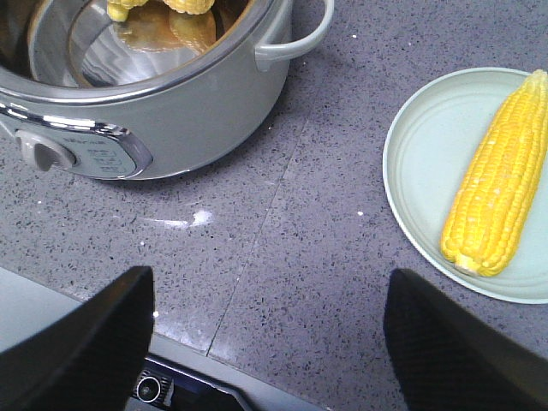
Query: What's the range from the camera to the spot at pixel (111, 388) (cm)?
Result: Around 9.1 cm.
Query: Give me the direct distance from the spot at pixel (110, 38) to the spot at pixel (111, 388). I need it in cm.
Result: About 33.2 cm, straight-line.
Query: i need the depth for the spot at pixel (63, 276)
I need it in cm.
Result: It's about 33.8 cm away.
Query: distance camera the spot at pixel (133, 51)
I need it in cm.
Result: Its depth is about 35.6 cm.
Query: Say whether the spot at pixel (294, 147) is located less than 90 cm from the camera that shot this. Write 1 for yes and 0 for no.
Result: 1
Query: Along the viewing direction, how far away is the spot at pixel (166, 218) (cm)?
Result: The depth is 35.4 cm.
